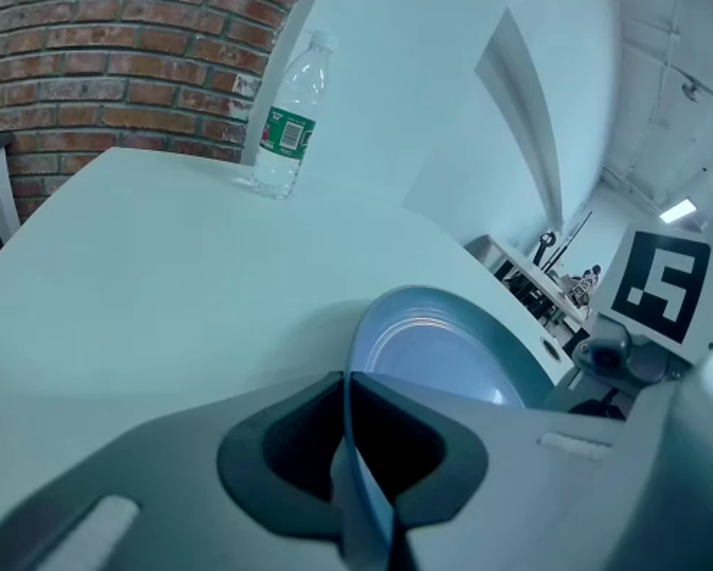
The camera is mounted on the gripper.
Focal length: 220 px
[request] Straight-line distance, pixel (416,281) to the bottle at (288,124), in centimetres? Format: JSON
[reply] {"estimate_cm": 26.2}
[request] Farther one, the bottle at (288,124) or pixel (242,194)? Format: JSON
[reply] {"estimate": "pixel (242,194)"}
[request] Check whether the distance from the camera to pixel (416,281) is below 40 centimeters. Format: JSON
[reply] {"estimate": true}
